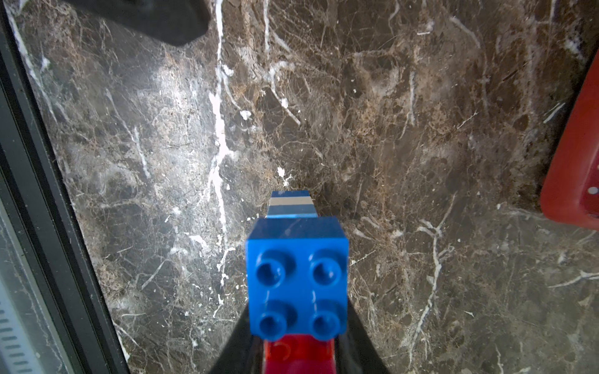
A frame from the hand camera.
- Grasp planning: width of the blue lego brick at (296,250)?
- 3.1 centimeters
